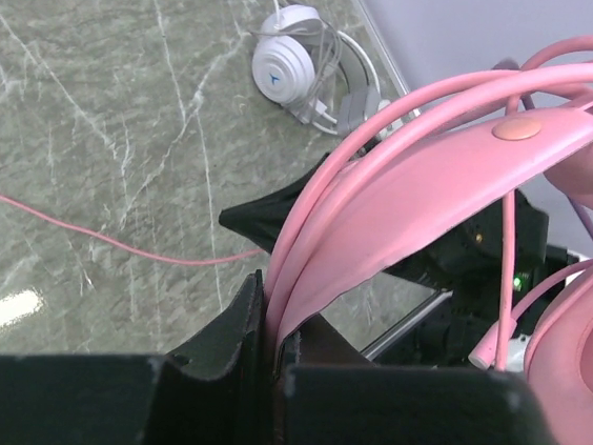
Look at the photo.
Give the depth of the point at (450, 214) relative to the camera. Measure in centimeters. I'd say 9 centimeters.
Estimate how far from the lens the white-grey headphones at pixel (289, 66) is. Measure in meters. That's 0.56 meters.
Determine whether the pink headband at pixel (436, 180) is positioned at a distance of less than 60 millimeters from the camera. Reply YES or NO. NO
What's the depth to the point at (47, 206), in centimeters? Its depth is about 47 centimeters.
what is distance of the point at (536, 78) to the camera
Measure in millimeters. Estimated at 99 millimeters.
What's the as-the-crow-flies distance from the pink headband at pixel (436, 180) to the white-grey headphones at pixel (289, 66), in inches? About 20 inches.
